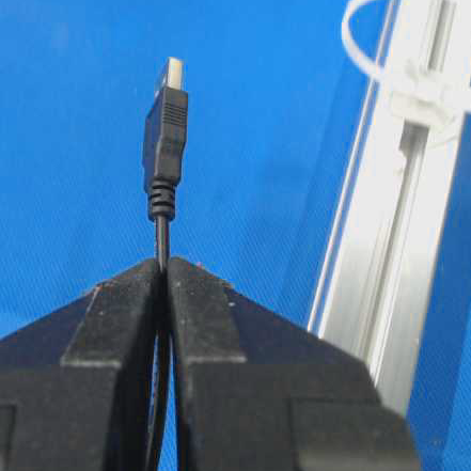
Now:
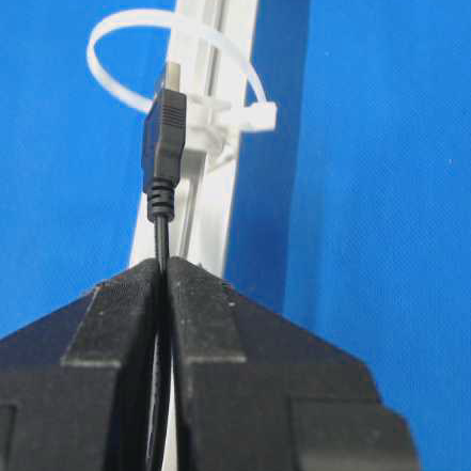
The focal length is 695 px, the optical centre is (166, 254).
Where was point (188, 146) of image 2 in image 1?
[409, 119]
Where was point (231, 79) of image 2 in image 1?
[458, 56]
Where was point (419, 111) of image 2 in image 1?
out of view
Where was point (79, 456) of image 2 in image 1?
on the gripper
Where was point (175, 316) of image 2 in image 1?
on the gripper
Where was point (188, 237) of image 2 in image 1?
[403, 211]
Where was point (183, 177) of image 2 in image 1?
[400, 150]
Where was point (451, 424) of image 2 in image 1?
out of view
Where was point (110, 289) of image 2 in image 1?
on the gripper
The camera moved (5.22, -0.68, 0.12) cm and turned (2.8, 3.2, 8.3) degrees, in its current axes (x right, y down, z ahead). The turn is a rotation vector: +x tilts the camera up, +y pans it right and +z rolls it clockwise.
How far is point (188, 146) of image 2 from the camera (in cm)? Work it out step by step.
Match in image 1: (409, 119)
Lens distortion: small
Without the rotation = (409, 119) rotated by (-2.8, -3.2, -8.3) degrees = (345, 126)
Shift in x = 345 - 188 = 157 px
Pixels from centre = 345 - 166 = 179 px
Depth = (focal length * move right - pixels from centre * move ahead) / shift = (695 * 5.22 - 179 * 0.12) / 157 = (3627.9 - 21.48) / 157 = 3606.42 / 157 = 23.0 cm
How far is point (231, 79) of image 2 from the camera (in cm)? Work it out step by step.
Match in image 1: (458, 56)
Lens distortion: small
Without the rotation = (458, 56) rotated by (-2.8, -3.2, -8.3) degrees = (382, 60)
Shift in x = 382 - 231 = 151 px
Pixels from centre = 382 - 166 = 216 px
Depth = (focal length * move right - pixels from centre * move ahead) / shift = (695 * 5.22 - 216 * 0.12) / 151 = (3627.9 - 25.92) / 151 = 3601.98 / 151 = 23.9 cm
